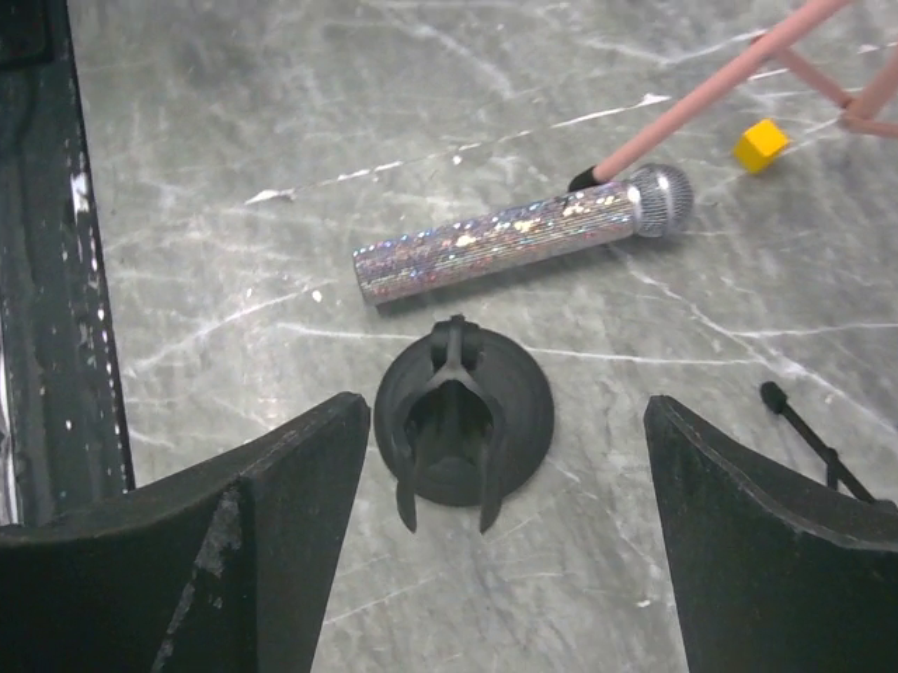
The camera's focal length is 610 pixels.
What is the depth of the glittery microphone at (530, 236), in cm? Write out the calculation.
Physical size ≈ 22.6 cm
Edge pixels: (359, 286), (692, 190)
Size in pixels = √((692 − 359)² + (286 − 190)²) = 347 px
Distance from the camera = focal length × physical size ÷ size in pixels = 610 × 22.6 ÷ 347 = 39.7 cm
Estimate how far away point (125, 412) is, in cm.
38.7
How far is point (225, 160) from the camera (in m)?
0.442
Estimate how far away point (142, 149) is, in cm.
44.1
